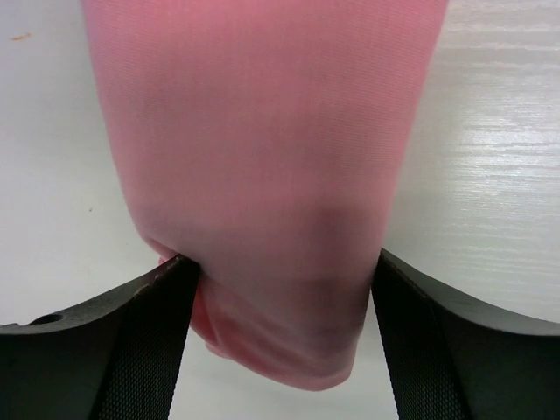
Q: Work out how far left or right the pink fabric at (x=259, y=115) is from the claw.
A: 0.5 cm to the left
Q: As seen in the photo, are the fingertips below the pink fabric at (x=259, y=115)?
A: yes
